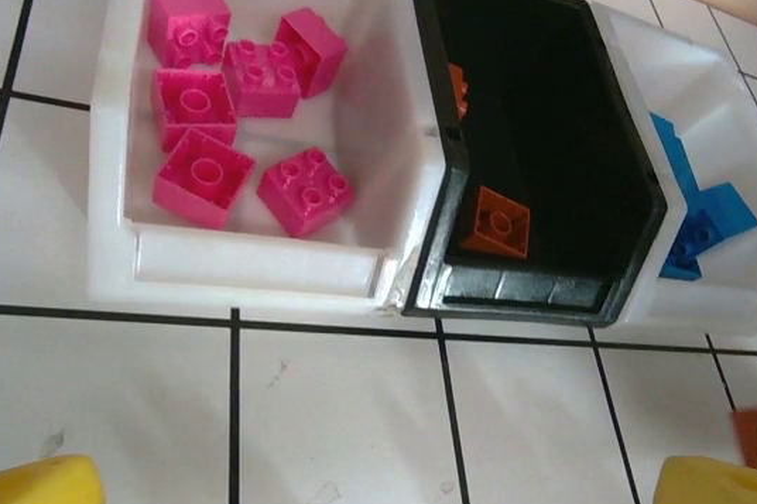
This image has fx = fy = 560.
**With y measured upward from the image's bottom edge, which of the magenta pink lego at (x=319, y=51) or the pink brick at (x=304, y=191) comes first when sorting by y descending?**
the magenta pink lego

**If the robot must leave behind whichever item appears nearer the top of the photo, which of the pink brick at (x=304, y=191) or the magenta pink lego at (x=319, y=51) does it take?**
the pink brick

